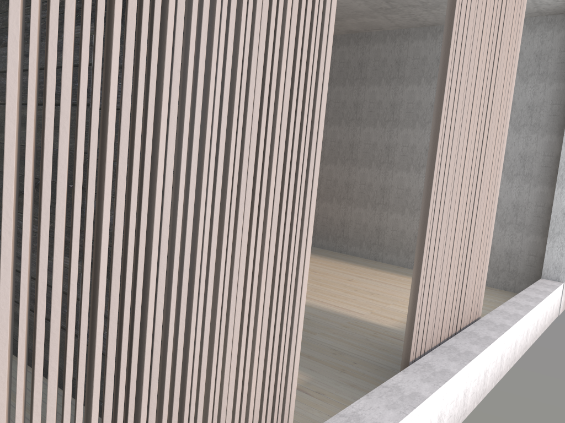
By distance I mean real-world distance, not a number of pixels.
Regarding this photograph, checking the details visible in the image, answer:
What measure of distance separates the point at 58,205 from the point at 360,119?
5502mm

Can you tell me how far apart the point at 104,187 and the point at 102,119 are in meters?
0.14

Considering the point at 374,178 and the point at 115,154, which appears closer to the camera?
the point at 115,154

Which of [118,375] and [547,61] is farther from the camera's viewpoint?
[547,61]

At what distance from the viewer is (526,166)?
16.1 feet

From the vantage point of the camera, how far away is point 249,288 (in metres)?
1.30

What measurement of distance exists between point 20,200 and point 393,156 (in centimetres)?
431

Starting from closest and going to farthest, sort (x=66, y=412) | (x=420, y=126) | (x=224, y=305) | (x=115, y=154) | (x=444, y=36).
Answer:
(x=66, y=412) < (x=224, y=305) < (x=115, y=154) < (x=444, y=36) < (x=420, y=126)

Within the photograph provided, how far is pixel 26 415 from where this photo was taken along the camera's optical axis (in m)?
2.01

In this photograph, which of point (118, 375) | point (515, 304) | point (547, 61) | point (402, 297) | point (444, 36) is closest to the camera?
point (118, 375)

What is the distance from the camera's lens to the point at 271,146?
1.31 meters

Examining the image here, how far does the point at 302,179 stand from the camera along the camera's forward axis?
1.42 metres

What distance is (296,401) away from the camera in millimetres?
2336

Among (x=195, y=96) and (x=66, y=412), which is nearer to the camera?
(x=66, y=412)

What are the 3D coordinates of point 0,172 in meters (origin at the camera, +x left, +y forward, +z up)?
(1.48, 2.58, 0.21)

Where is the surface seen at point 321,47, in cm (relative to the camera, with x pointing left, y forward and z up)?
(-11, 141, 47)

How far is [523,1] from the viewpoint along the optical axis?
292cm

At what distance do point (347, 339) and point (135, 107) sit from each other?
2604 millimetres

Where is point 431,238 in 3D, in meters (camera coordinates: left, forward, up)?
(-0.70, 2.30, -0.13)

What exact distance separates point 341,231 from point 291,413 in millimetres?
4795

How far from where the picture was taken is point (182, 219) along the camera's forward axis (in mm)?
1150

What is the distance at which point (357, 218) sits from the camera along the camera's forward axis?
613cm

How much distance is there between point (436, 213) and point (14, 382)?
6.92 ft
